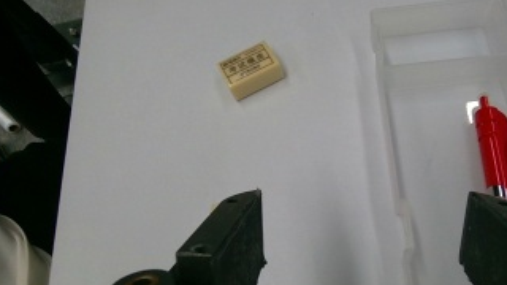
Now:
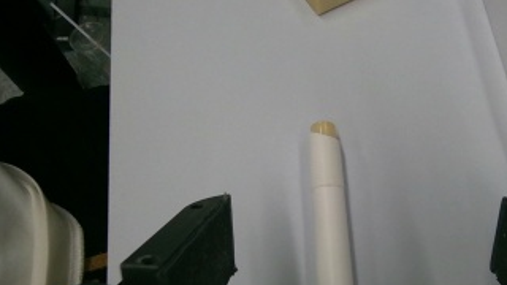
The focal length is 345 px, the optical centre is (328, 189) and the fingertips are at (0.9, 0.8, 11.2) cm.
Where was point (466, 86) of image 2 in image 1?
[352, 165]
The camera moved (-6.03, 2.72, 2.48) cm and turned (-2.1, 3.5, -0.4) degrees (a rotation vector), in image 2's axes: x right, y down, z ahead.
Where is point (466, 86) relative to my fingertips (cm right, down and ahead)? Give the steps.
Match in image 1: (352, 165)
Lens distortion: small
With the camera's turn undone = (352, 165) rotated by (2.1, -3.5, 0.4) degrees = (331, 152)
Disparity in x = 331 - 466 = -135 px
Pixels from centre = 331 - 328 = 3 px
Depth = (focal length · move right - pixels from centre · move ahead) / disparity = (345 · (-6.03) - 3 · 2.48) / (-135) = (-2080.35 - 7.44) / (-135) = -2087.79 / (-135) = 15.5 cm
Right of the camera = (x - centre x) · depth / focal length = (466 - 328) · 15.5 / 345 = 6.2 cm
Down from the camera = (y - centre y) · depth / focal length = (86 - 189) · 15.5 / 345 = -4.6 cm
From the fingertips = (right, down, depth) - fingertips = (6.2, -4.6, 15.5) - (0.9, 0.8, 11.2) = (5.3, -5.4, 4.3) cm
Between the fingers? no
